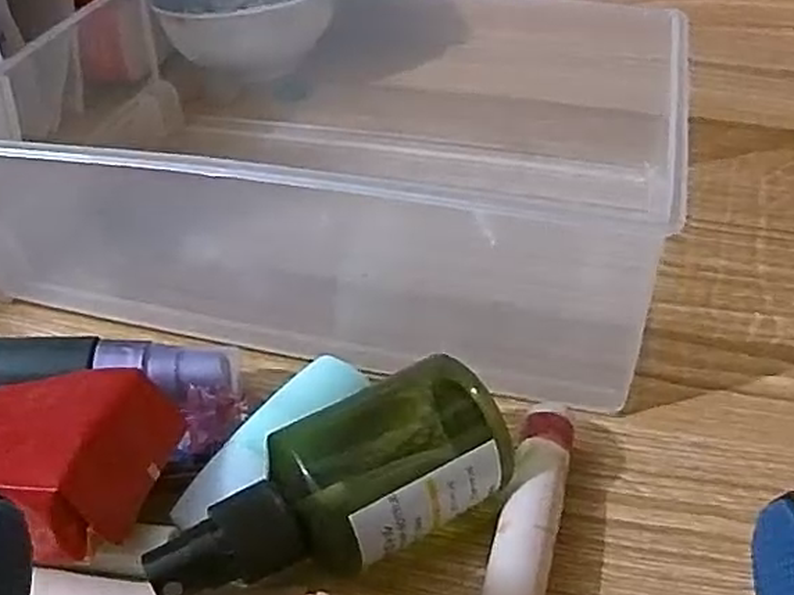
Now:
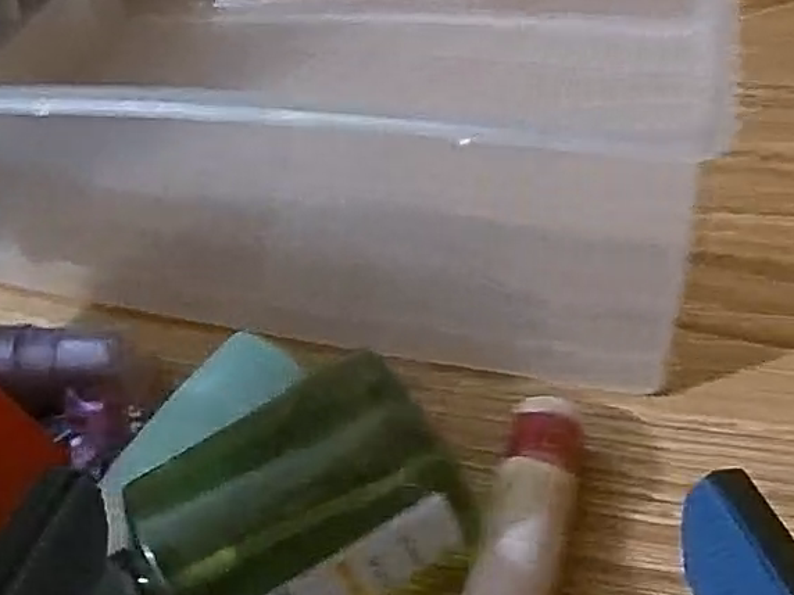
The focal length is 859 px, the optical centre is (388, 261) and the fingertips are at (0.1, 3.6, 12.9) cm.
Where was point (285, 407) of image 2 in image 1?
[384, 388]
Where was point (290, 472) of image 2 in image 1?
[392, 429]
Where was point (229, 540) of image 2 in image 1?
[356, 464]
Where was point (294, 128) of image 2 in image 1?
[364, 197]
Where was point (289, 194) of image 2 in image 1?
[351, 255]
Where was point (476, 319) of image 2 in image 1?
[491, 357]
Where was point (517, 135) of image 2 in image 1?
[531, 213]
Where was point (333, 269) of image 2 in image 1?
[380, 319]
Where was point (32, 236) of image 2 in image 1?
[130, 278]
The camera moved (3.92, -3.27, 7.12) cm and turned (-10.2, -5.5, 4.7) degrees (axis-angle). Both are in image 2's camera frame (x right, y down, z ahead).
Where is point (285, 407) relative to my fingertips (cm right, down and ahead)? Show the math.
In image 1: (384, 388)
Lens distortion: small
Corrected for the turn = (384, 388) rotated by (10.2, 5.5, -4.7) degrees = (471, 231)
Shift in x = 471 − 285 = 186 px
Pixels from centre = 471 − 388 = 83 px
Depth = (focal length × move right − pixels from centre × move ahead) ÷ shift = (859 × 3.92 − 83 × 7.12) ÷ 186 = (3367.28 − 590.96) ÷ 186 = 2776.32 ÷ 186 = 14.9 cm
Right of the camera = (x − centre x) × depth ÷ focal length = (285 − 388) × 14.9 ÷ 859 = -1.8 cm
Down from the camera = (y − centre y) × depth ÷ focal length = (407 − 261) × 14.9 ÷ 859 = 2.5 cm
From the fingertips = (right, down, depth) − fingertips = (-1.8, 2.5, 14.9) − (0.1, 3.6, 12.9) = (-1.9, -1.1, 2.0) cm
Between the fingers? no
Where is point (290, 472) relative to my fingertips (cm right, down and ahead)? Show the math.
In image 1: (392, 429)
Lens distortion: small
Corrected for the turn = (392, 429) rotated by (10.2, 5.5, -4.7) degrees = (481, 270)
Shift in y = 270 − 472 = -202 px
Pixels from centre = 270 − 261 = 9 px
Depth = (focal length × move down − pixels from centre × move ahead) ÷ shift = (859 × (-3.27) − 9 × 7.12) ÷ (-202) = (-2808.93 − 64.08) ÷ (-202) = -2873.01 ÷ (-202) = 14.2 cm
Right of the camera = (x − centre x) × depth ÷ focal length = (290 − 388) × 14.2 ÷ 859 = -1.6 cm
Down from the camera = (y − centre y) × depth ÷ focal length = (472 − 261) × 14.2 ÷ 859 = 3.5 cm
From the fingertips = (right, down, depth) − fingertips = (-1.6, 3.5, 14.2) − (0.1, 3.6, 12.9) = (-1.7, -0.1, 1.3) cm
Between the fingers? maybe
